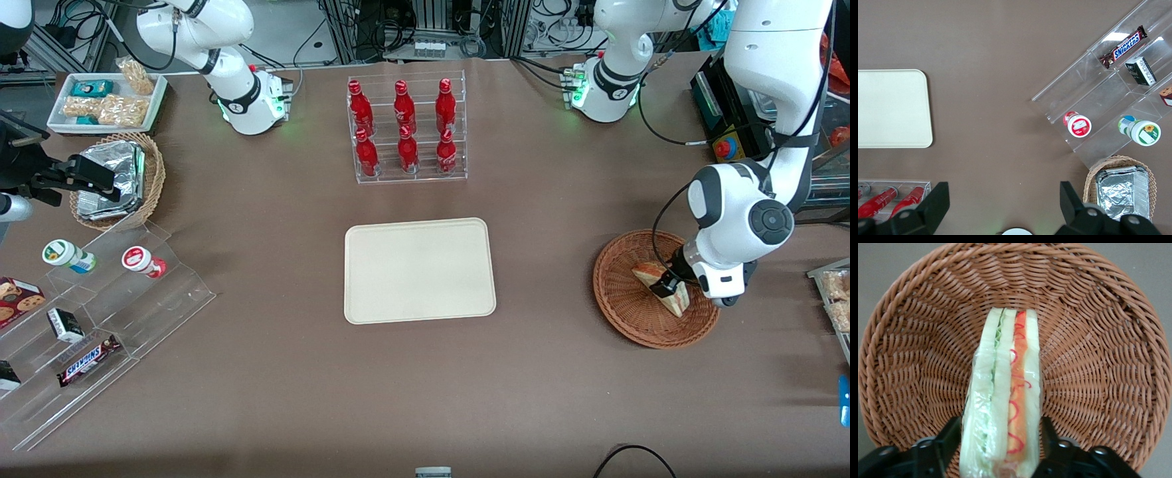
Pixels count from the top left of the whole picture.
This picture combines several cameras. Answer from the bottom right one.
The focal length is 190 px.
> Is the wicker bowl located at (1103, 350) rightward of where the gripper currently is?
yes
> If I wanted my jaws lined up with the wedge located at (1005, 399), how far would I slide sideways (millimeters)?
4 to the right
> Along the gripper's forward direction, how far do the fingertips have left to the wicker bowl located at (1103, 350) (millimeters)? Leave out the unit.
58
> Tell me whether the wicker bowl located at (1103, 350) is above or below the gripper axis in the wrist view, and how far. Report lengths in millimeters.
57 up
